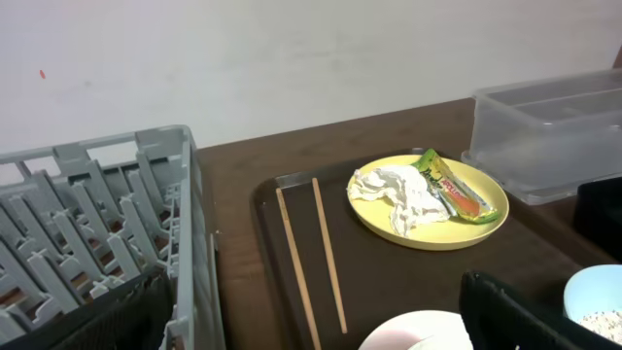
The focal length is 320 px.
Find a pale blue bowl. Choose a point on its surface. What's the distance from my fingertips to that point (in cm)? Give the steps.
Where the fingertips would meet: at (309, 287), depth: about 9.5 cm
Pale blue bowl: at (593, 292), depth: about 23.4 cm
Ahead = object depth - fingertip depth = 23.4 - 9.5 = 13.9 cm
Right of the fingertips: about 21.1 cm
Down from the fingertips: about 5.4 cm
Total distance = sqrt(ahead^2 + right^2 + down^2) = sqrt(13.9^2 + 21.1^2 + 5.4^2) = 25.8 cm
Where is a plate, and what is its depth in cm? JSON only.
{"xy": [452, 234], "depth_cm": 34.0}
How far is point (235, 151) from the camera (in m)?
0.57
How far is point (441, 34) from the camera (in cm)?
63.1
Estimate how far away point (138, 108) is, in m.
0.53
